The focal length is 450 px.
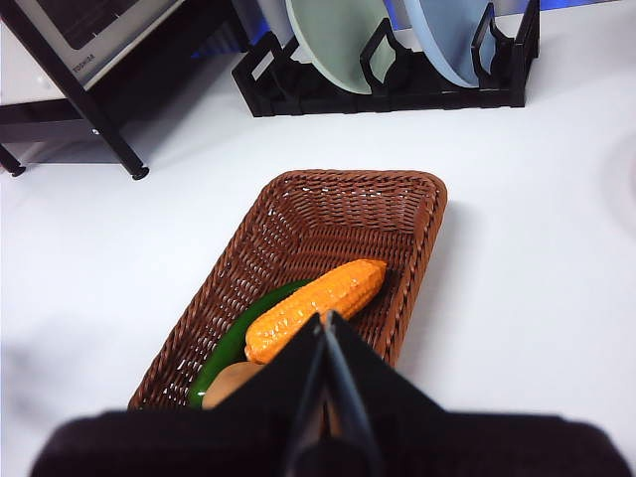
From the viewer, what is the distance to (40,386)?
0.47m

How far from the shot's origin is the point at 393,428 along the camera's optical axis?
0.06 metres

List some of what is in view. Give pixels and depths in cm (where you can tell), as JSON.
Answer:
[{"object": "cucumber", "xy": [238, 342], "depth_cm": 37.7}, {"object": "corn", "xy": [316, 308]}, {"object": "potato", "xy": [230, 383]}]

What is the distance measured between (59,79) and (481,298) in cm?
56.1

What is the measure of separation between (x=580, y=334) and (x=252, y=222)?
300mm

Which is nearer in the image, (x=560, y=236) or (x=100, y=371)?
(x=560, y=236)

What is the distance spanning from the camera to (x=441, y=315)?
1.267ft

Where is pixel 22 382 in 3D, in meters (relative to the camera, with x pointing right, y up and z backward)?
(-0.329, -0.157, -0.486)

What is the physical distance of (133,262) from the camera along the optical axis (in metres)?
0.56

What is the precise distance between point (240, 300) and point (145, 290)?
0.16 metres

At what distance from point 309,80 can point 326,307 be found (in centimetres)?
44.7

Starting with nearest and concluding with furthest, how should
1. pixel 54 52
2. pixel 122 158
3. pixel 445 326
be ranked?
pixel 445 326, pixel 54 52, pixel 122 158

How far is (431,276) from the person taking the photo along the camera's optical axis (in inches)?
16.32

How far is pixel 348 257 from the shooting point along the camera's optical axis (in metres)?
0.44

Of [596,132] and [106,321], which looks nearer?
[596,132]

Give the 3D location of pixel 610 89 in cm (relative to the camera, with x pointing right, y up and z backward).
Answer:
(32.1, 16.6, -50.6)

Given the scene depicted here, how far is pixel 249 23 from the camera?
846 millimetres

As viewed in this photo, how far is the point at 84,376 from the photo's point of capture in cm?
46.4
